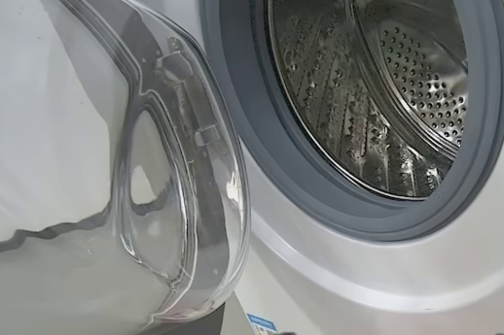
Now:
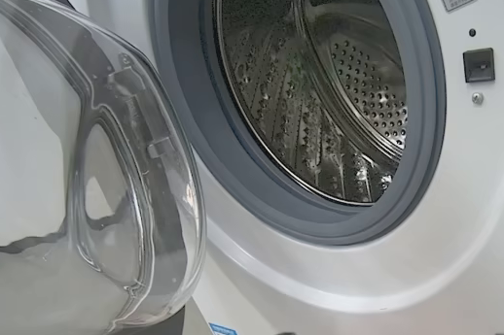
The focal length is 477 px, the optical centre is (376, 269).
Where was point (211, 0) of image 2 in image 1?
out of view
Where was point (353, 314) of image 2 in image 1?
[396, 312]
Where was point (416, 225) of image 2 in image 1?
[470, 223]
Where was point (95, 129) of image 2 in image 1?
[143, 116]
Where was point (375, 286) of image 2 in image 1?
[420, 285]
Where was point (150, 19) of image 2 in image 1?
[201, 3]
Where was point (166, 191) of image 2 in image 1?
[211, 181]
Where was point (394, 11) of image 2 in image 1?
out of view
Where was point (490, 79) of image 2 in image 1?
out of view
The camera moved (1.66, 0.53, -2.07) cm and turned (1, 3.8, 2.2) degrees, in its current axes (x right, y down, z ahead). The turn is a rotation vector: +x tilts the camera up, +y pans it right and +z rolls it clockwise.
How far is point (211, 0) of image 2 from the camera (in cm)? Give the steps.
Same point in image 1: out of view, so can't triangulate
Estimated depth: about 52.5 cm
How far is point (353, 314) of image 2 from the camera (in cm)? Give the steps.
Same point in image 1: (396, 312)
Lens distortion: small
Corrected for the turn = (396, 312) rotated by (-1, -3.8, -2.2) degrees = (366, 320)
Disparity in x = 366 - 353 = 13 px
Pixels from centre = 366 - 376 = -10 px
Depth = (focal length * move right - pixels from centre * move ahead) / disparity = (477 * 1.66 - (-10) * (-2.07)) / 13 = (791.82 - 20.7) / 13 = 771.12 / 13 = 59.3 cm
